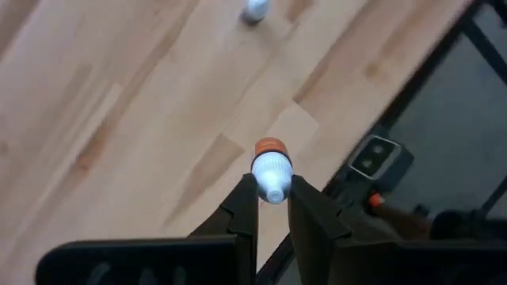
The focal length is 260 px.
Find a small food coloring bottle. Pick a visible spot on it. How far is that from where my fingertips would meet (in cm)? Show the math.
Where the fingertips would meet: pixel (279, 189), depth ≈ 11.0 cm
Small food coloring bottle: pixel (272, 168), depth ≈ 10.4 cm
Ahead = object depth - fingertip depth = 10.4 - 11.0 = -0.6 cm
Right of the fingertips ≈ -0.3 cm
Down from the fingertips ≈ -1.0 cm
Straight-line distance = √(ahead² + right² + down²) = √((-0.6)² + (-0.3)² + (-1.0)²) = 1.2 cm
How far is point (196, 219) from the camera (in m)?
0.27
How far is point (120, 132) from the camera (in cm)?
24.0
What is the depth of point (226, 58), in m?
0.24
